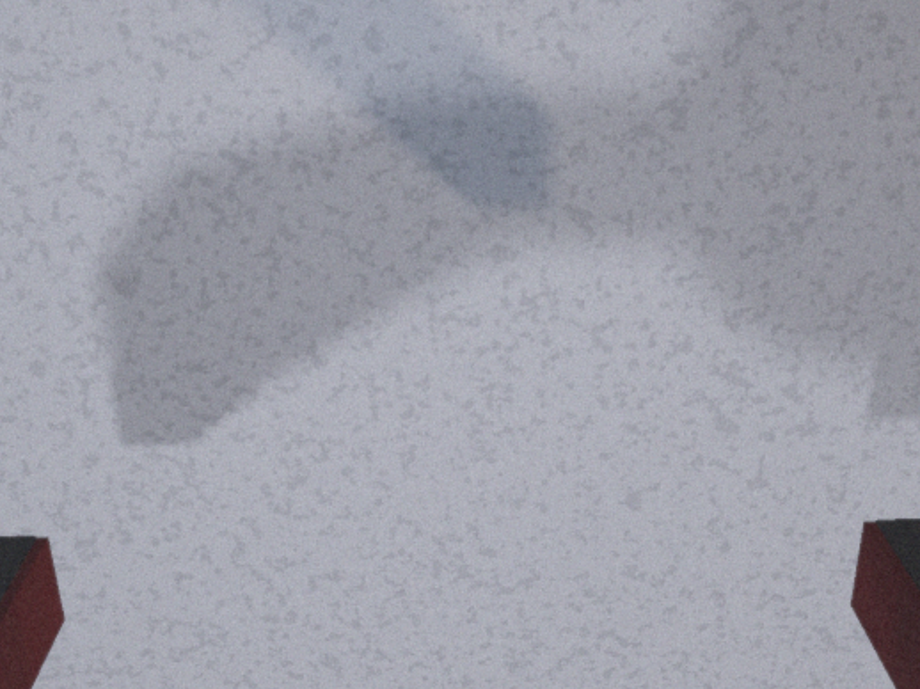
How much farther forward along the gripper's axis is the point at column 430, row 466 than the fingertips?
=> Estimated 0.027 meters.
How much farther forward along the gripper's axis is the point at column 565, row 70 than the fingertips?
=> Estimated 0.027 meters.
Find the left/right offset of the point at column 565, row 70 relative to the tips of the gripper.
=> Close to 0.013 meters right.
